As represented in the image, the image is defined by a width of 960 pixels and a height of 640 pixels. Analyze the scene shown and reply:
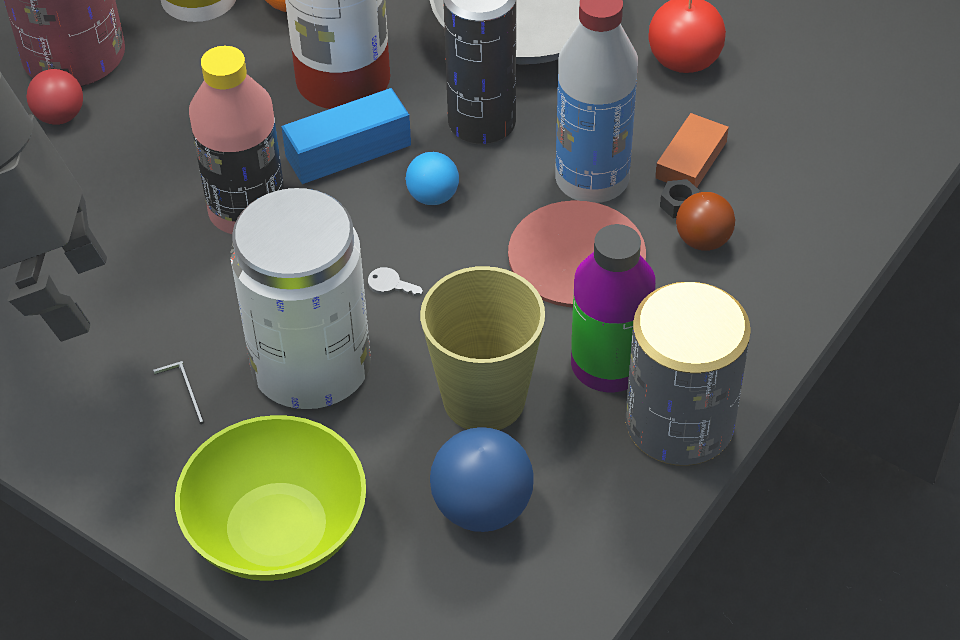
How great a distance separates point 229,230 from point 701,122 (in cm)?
36.9

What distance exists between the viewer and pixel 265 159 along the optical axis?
129.7cm

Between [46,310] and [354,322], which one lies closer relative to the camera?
[46,310]

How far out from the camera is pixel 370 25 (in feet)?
4.510

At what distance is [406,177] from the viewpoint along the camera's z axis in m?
1.346

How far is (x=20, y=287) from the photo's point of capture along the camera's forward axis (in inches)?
42.47

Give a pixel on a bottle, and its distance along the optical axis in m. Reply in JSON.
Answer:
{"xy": [608, 308], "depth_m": 1.181}

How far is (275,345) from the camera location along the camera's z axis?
118.6 centimetres

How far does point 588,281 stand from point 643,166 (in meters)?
0.228

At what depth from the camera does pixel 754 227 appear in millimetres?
1343

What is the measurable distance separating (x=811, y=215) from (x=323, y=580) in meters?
0.466

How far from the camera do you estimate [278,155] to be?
1.319 m

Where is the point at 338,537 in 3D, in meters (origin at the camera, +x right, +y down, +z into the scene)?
(-0.090, 0.139, 1.158)

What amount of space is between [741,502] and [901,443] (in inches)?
7.42

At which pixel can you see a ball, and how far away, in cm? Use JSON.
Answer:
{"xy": [481, 479], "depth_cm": 113.2}

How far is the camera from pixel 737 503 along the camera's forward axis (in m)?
2.010

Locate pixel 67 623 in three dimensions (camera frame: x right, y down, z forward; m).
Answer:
(-0.438, 0.323, 1.926)

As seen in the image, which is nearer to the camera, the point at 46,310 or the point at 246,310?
the point at 46,310

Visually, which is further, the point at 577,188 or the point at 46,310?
the point at 577,188
